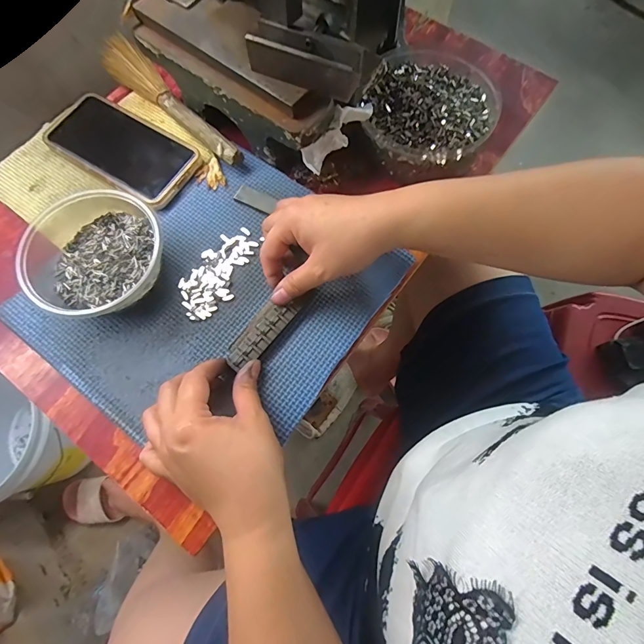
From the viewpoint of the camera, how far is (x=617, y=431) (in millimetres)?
183

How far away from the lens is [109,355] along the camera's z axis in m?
0.327

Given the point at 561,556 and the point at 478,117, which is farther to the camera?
the point at 478,117

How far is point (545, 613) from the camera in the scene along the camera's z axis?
0.161 metres

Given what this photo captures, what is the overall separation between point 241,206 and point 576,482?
337mm

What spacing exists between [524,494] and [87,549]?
103.1 cm

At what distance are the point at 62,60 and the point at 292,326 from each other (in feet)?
1.683

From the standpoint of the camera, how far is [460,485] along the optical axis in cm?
25.1

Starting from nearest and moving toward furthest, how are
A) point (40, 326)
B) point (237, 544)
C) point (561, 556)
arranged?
point (561, 556) < point (237, 544) < point (40, 326)

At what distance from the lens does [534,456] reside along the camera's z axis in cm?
20.5

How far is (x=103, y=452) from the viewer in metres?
0.309

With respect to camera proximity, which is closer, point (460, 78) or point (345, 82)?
point (345, 82)

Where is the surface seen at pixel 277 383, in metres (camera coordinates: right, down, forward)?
(-0.038, 0.052, 0.316)

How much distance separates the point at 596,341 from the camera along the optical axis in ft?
2.126

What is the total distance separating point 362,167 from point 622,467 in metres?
0.325

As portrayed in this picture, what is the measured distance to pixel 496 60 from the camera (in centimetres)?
44.2

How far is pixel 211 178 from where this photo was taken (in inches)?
14.94

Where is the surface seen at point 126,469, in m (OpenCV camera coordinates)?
(-0.160, 0.121, 0.307)

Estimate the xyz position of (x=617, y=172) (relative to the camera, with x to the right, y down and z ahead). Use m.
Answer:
(0.195, -0.098, 0.247)

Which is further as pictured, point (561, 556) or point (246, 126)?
point (246, 126)

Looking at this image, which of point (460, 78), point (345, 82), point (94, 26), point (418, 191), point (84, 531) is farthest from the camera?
point (84, 531)

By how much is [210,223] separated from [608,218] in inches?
12.86

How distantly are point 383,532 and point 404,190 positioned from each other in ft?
0.974
